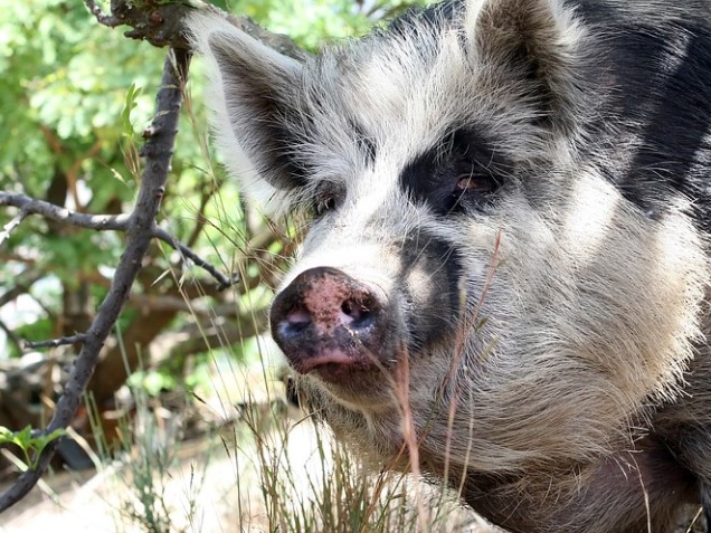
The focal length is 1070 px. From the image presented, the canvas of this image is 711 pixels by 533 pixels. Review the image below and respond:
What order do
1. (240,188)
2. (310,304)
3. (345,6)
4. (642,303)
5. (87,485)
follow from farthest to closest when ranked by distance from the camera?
(345,6) > (87,485) > (240,188) > (642,303) > (310,304)

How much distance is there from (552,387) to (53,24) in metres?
7.04

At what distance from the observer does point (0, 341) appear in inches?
625

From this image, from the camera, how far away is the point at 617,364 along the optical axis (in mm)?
2674

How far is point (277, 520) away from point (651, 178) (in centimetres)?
148

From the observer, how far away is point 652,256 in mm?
2614

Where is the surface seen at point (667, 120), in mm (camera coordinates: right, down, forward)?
(789, -370, 2683)

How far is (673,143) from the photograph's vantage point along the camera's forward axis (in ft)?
8.73

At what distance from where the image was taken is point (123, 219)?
3.60 metres

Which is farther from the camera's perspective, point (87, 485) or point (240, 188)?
point (87, 485)

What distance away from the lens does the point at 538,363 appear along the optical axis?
2.62 meters

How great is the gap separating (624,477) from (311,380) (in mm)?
933

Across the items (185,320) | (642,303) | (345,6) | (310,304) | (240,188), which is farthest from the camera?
(185,320)

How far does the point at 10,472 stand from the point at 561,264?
38.1ft

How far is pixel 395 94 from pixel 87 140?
24.5 ft

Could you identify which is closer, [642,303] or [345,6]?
[642,303]

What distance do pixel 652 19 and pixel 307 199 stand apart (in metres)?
1.09

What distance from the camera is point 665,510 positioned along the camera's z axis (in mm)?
3149

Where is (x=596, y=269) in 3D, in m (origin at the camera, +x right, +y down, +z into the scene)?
(0.60, 0.01, 2.64)

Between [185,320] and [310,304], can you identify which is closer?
[310,304]

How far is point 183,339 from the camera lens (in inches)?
503

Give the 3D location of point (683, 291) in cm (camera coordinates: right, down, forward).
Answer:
(81, 6, 263)

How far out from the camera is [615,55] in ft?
9.03
